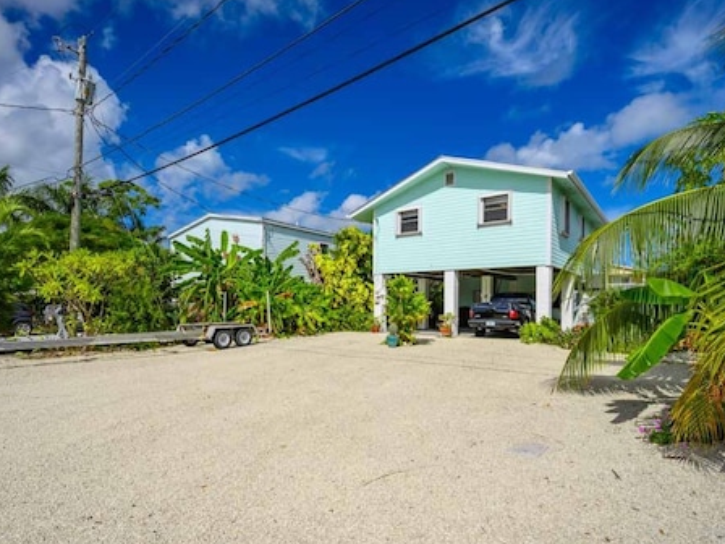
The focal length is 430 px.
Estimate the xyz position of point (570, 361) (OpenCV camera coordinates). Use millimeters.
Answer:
(2666, 1175, 5562)

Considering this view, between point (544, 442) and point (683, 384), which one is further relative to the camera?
point (683, 384)

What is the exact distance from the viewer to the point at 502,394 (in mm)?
6791

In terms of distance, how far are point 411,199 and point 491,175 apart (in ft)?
10.6

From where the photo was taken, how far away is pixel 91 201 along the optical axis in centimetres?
2682

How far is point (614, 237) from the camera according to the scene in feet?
15.9

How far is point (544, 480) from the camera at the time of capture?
11.9 feet

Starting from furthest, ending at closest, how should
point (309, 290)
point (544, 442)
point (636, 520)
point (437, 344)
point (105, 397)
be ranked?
point (309, 290) > point (437, 344) > point (105, 397) > point (544, 442) > point (636, 520)

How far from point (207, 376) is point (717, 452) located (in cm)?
761

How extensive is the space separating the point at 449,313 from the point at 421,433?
458 inches

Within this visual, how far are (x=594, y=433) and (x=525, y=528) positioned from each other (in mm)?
2602

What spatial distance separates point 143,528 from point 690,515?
12.7ft

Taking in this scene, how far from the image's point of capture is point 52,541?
104 inches

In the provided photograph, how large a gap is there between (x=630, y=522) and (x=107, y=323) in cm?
1338

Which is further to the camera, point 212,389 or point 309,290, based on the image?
point 309,290

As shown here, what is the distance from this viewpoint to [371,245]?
20.4 metres

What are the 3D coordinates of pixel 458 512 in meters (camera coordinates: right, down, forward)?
(0.70, 1.76, 3.07)

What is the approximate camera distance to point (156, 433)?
4.83 meters

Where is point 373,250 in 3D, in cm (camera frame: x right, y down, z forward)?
(44, -88, 1917)

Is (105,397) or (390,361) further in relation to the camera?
(390,361)

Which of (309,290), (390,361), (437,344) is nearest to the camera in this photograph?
(390,361)

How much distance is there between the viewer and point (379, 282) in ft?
60.3

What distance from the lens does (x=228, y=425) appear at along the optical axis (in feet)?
16.9
